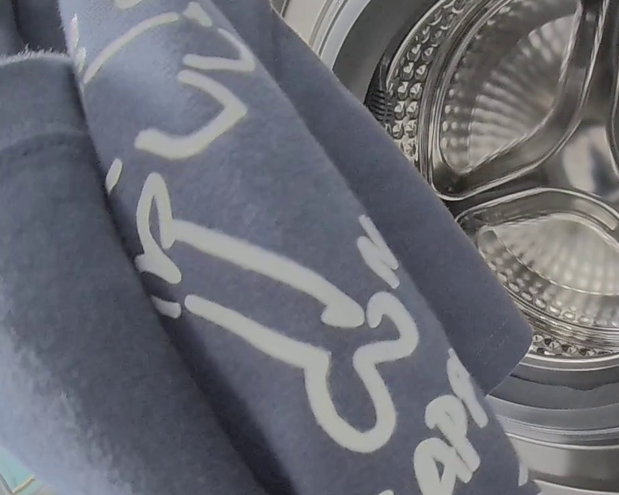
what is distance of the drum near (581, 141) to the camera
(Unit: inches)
I'd estimate 13.0 inches.
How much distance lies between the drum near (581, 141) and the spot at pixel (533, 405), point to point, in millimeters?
It comes to 324 millimeters.
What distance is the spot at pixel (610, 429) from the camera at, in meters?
Estimated at 0.129 meters.
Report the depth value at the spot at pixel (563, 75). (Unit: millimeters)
It's 332 millimeters away.
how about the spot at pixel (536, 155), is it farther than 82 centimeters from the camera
No
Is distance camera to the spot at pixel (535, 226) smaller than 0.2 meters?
No
